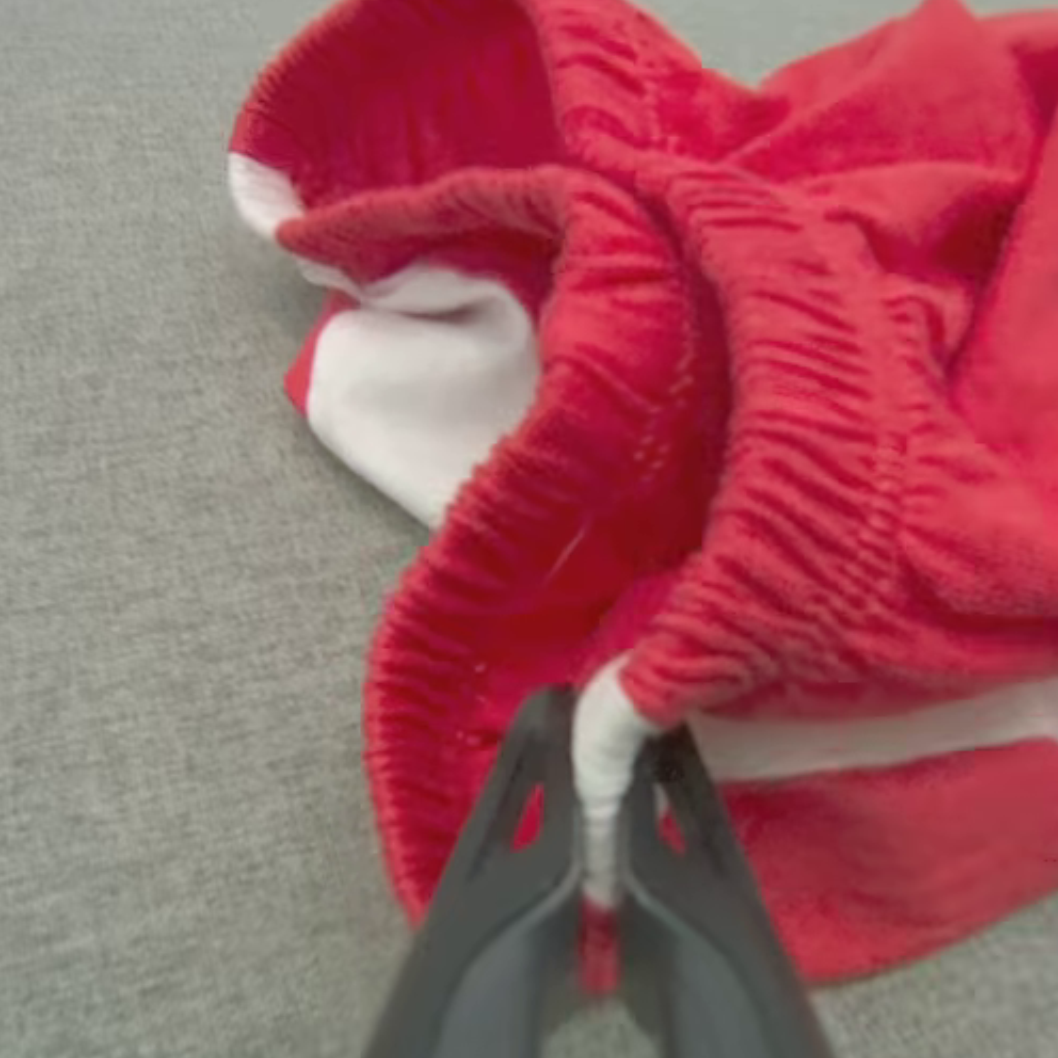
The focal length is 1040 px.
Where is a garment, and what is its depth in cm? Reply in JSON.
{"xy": [760, 414], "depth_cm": 9.6}
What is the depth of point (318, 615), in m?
0.14
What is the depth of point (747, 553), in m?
0.09
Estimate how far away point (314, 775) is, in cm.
12.7
